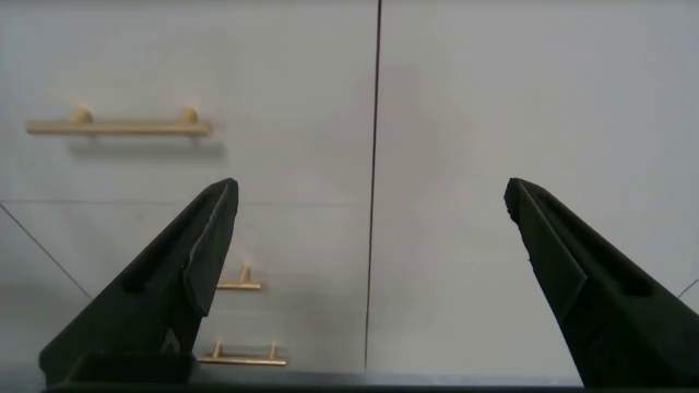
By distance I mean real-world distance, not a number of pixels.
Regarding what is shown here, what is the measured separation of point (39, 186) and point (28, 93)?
11.1 centimetres

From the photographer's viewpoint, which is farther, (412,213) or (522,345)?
(522,345)

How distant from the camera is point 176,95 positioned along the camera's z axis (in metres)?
0.257

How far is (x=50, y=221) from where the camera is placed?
0.366 meters

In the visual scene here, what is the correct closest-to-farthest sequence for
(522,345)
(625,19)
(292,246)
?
(625,19)
(292,246)
(522,345)

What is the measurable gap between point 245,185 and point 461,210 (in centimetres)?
20.5

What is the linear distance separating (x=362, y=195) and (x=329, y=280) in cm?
15.4

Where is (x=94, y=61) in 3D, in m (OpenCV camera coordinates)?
(-0.171, -0.092, 0.240)

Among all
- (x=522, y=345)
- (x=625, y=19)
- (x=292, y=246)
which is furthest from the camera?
(x=522, y=345)

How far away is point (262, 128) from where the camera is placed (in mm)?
278

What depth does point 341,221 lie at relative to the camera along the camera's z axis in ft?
1.172

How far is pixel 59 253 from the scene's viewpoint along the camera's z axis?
0.409m

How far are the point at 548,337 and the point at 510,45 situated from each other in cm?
52.6

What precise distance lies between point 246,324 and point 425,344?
290mm

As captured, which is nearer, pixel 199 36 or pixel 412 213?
pixel 199 36

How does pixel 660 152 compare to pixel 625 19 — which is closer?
pixel 625 19

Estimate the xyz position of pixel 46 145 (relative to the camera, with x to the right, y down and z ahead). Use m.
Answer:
(-0.250, -0.043, 0.294)

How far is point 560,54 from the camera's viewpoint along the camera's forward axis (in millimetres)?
227

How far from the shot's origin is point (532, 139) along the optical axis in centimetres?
28.0

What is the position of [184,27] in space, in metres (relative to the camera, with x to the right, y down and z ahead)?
(-0.102, -0.106, 0.222)

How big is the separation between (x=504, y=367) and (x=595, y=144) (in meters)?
0.548

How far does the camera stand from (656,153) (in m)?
0.289

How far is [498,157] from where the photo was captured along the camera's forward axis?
29.4 centimetres
